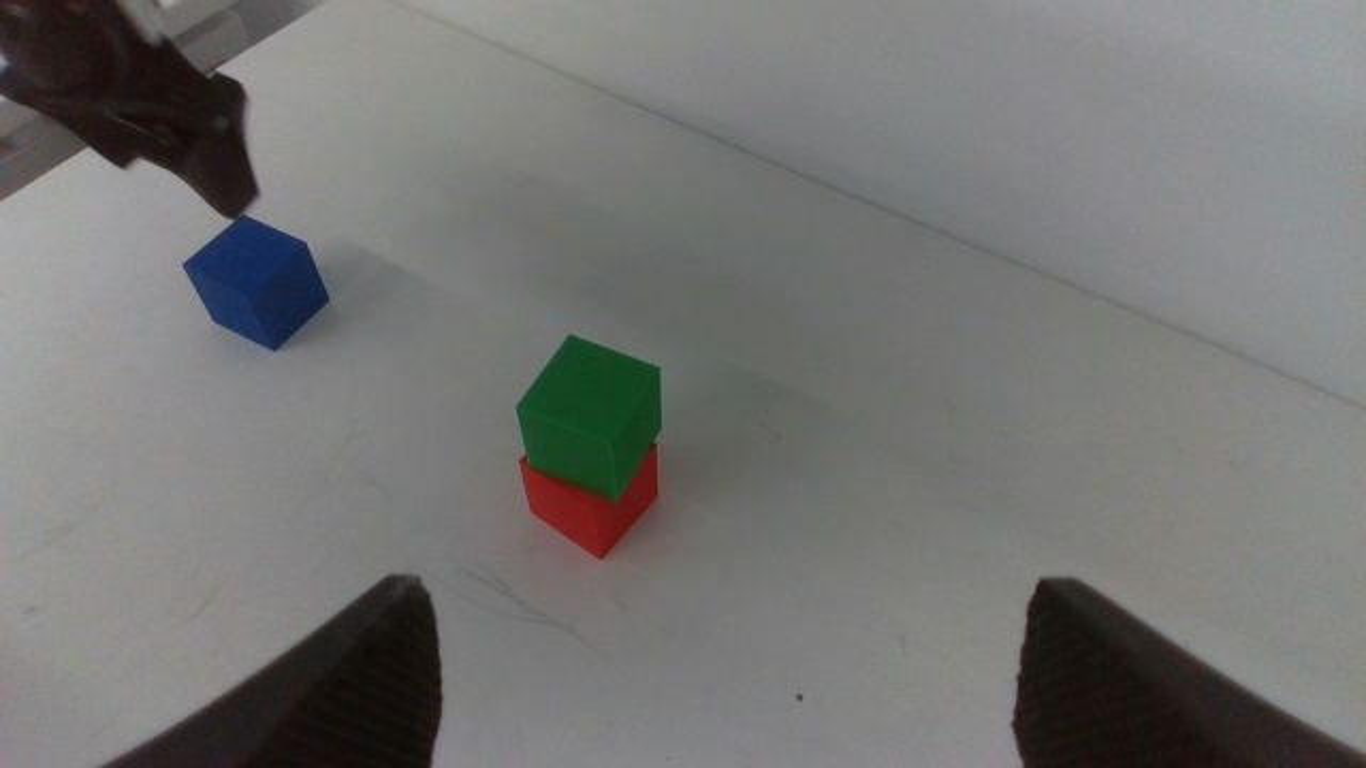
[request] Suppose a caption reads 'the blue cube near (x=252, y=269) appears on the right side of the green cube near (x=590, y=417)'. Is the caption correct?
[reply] no
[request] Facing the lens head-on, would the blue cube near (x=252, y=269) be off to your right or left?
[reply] right
